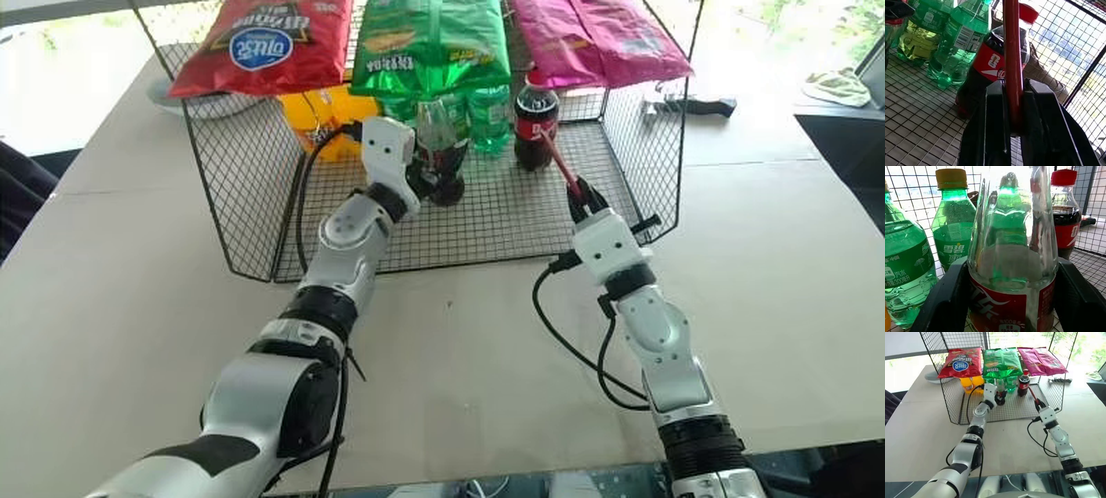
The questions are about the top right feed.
| closest between the red bottle opener at pixel column 1013, row 36 and the point at column 909, row 42 | the red bottle opener at pixel column 1013, row 36 |
| closest between the point at column 892, row 119 and the point at column 1054, row 87 | the point at column 892, row 119 |
| closest between the point at column 923, row 106 and the point at column 1013, row 70 | the point at column 1013, row 70 |
| the point at column 974, row 85 z-depth | 24.8 cm |
